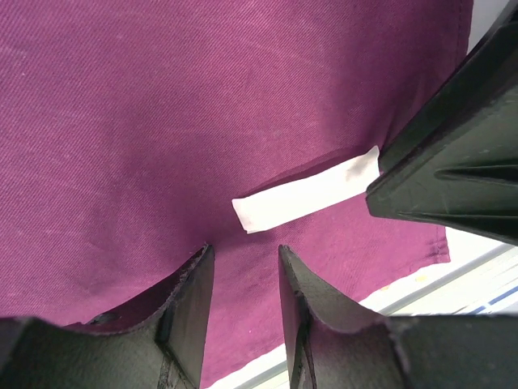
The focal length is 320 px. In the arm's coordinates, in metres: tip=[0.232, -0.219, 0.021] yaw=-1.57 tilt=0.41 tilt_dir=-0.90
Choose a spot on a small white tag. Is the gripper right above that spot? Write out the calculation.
Small white tag: at (285, 203)
Where the gripper would land: (242, 239)
Offset right in the image ≈ 0.021 m
Offset up in the image ≈ 0.018 m
Image right, in the arm's axes = (cos(yaw), sin(yaw)) = (cos(-1.57), sin(-1.57)) = (0.001, -1.000)
Image up, in the arm's axes = (-sin(yaw), cos(yaw)) = (1.000, 0.001)
Move = offset right * image right + offset up * image up = 0.021 * (0.001, -1.000) + 0.018 * (1.000, 0.001) = (0.018, -0.021) m
New position = tip + move = (0.232, -0.219) + (0.018, -0.021) = (0.250, -0.240) m
Distance to move = sqrt(0.018^2 + (-0.021)^2) = 0.028 m
Lined up (within 0.02 m)? 0.028 >= 0.02, so no
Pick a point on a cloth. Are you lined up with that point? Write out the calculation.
Cloth: at (150, 113)
Where the gripper would land: (242, 239)
Offset right in the image ≈ -0.031 m
Offset up in the image ≈ 0.066 m
Image right, in the arm's axes = (cos(yaw), sin(yaw)) = (cos(-1.57), sin(-1.57)) = (0.001, -1.000)
Image up, in the arm's axes = (-sin(yaw), cos(yaw)) = (1.000, 0.001)
Move = offset right * image right + offset up * image up = -0.031 * (0.001, -1.000) + 0.066 * (1.000, 0.001) = (0.066, 0.031) m
New position = tip + move = (0.232, -0.219) + (0.066, 0.031) = (0.298, -0.188) m
Distance to move = sqrt(0.066^2 + 0.031^2) = 0.073 m
Lined up (within 0.02 m)? 0.073 >= 0.02, so no
